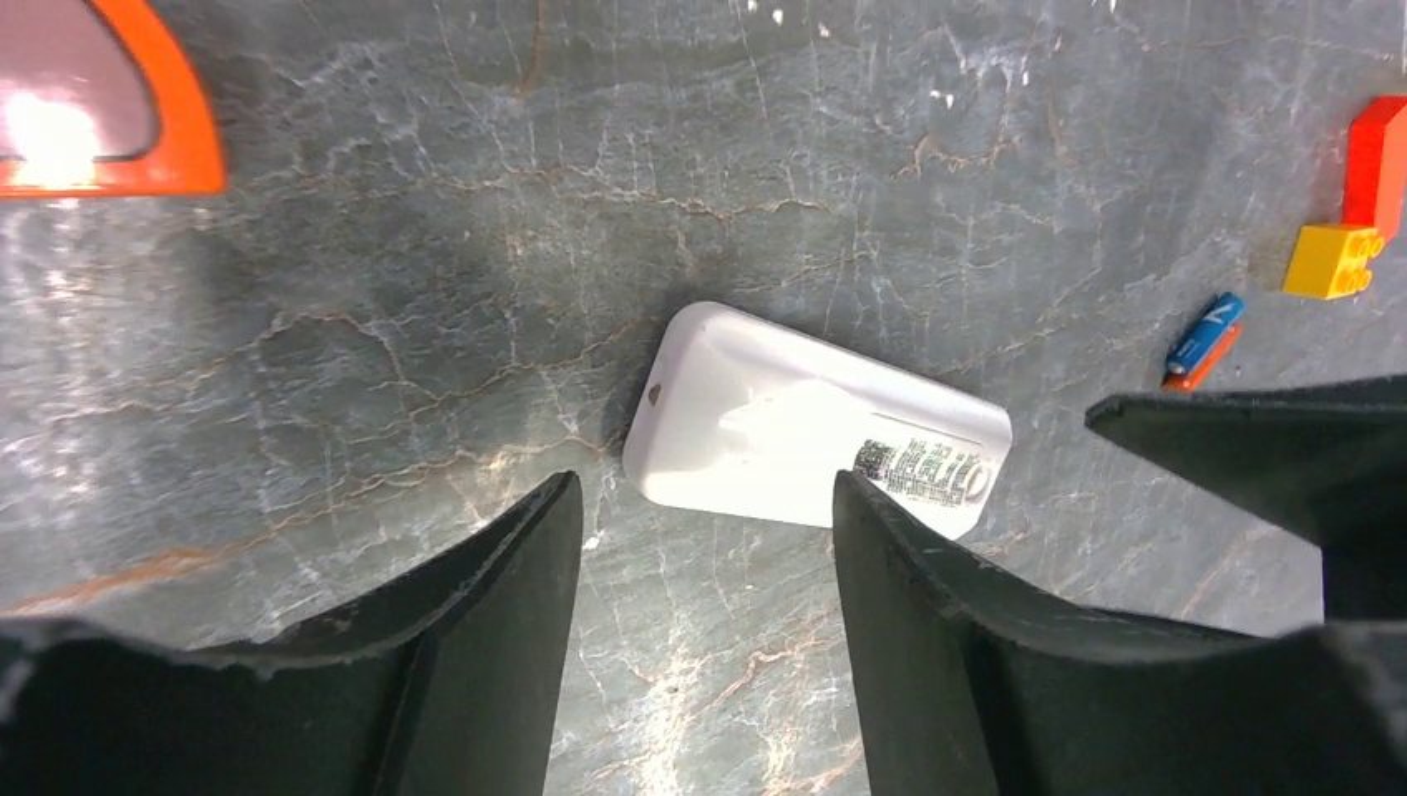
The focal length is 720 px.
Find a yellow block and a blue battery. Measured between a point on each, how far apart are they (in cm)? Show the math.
Yellow block: pixel (1326, 274), depth ~ 32.8 cm
Blue battery: pixel (1223, 314), depth ~ 30.6 cm
Offset in the image plane ~ 6.7 cm
Depth offset = 32.8 - 30.6 = 2.2 cm
Straight-line distance = sqrt(offset in the image plane**2 + depth offset**2) = sqrt(6.7**2 + 2.2**2) = 7.1 cm
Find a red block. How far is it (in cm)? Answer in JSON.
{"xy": [1374, 181], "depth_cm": 33.3}
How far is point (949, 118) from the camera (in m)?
0.197
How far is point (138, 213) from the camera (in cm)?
11.4
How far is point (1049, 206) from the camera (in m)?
0.232
